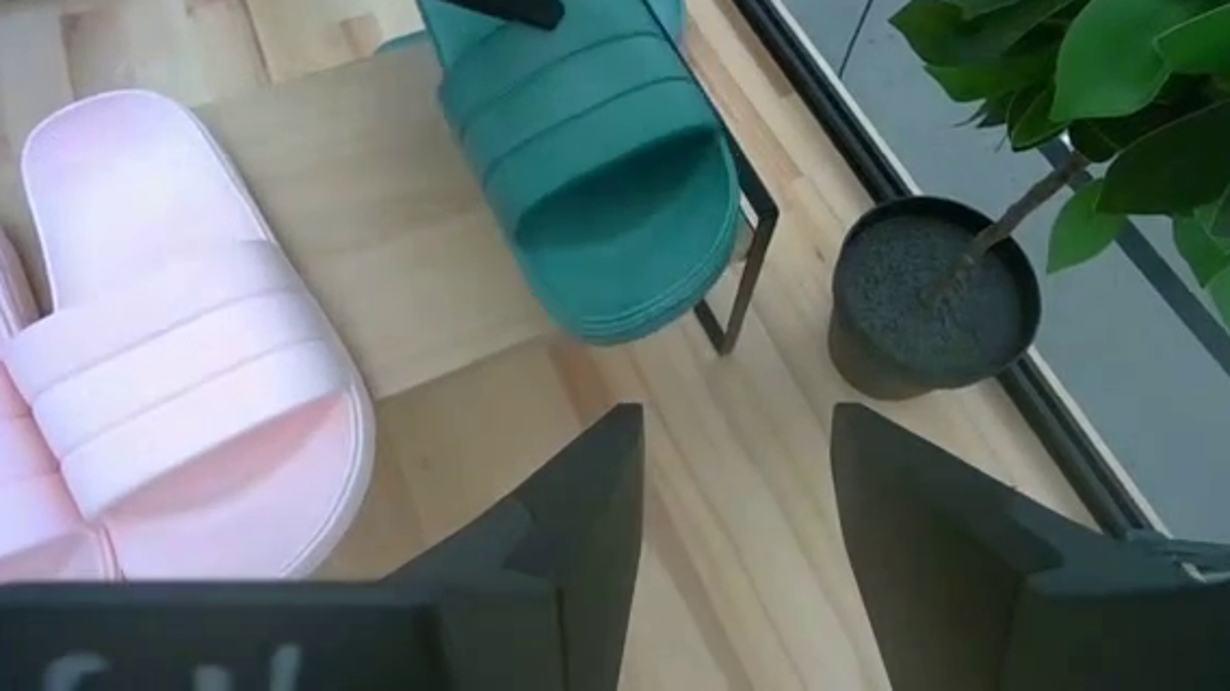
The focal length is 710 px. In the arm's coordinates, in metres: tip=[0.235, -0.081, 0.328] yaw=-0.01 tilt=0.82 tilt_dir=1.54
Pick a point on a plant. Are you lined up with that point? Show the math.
Plant: at (1155, 33)
Going straight down, the gripper lands at: (681, 600)
Error right in the picture ≈ 0.085 m
Error up in the picture ≈ 0.080 m
Picture right, in the arm's axes = (cos(yaw), sin(yaw)) = (cos(-0.01), sin(-0.01)) = (1.000, -0.010)
Picture up, in the arm's axes = (-sin(yaw), cos(yaw)) = (0.010, 1.000)
Move = error right × picture right + error up × picture up = 0.085 × (1.000, -0.010) + 0.080 × (0.010, 1.000) = (0.086, 0.079) m
New position = tip + move = (0.235, -0.081) + (0.086, 0.079) = (0.321, -0.002) m
Distance to move = √(0.086² + 0.079²) = 0.117 m
Lined up (within 0.02 m)? 0.117 ≥ 0.02, so no
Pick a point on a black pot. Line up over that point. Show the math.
Black pot: at (914, 345)
Going straight down, the gripper lands at: (681, 600)
Error right in the picture ≈ 0.133 m
Error up in the picture ≈ 0.131 m
Picture right, in the arm's axes = (cos(yaw), sin(yaw)) = (cos(-0.01), sin(-0.01)) = (1.000, -0.010)
Picture up, in the arm's axes = (-sin(yaw), cos(yaw)) = (0.010, 1.000)
Move = error right × picture right + error up × picture up = 0.133 × (1.000, -0.010) + 0.131 × (0.010, 1.000) = (0.134, 0.130) m
New position = tip + move = (0.235, -0.081) + (0.134, 0.130) = (0.369, 0.049) m
Distance to move = √(0.134² + 0.130²) = 0.187 m
Lined up already (within 0.02 m)? 0.187 ≥ 0.02, so no
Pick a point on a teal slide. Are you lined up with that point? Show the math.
Teal slide: at (587, 128)
Going straight down, the gripper lands at: (681, 600)
Error right in the picture ≈ -0.042 m
Error up in the picture ≈ 0.150 m
Picture right, in the arm's axes = (cos(yaw), sin(yaw)) = (cos(-0.01), sin(-0.01)) = (1.000, -0.010)
Picture up, in the arm's axes = (-sin(yaw), cos(yaw)) = (0.010, 1.000)
Move = error right × picture right + error up × picture up = -0.042 × (1.000, -0.010) + 0.150 × (0.010, 1.000) = (-0.041, 0.150) m
New position = tip + move = (0.235, -0.081) + (-0.041, 0.150) = (0.194, 0.069) m
Distance to move = √((-0.041)² + 0.150²) = 0.156 m
Lined up (within 0.02 m)? 0.156 ≥ 0.02, so no
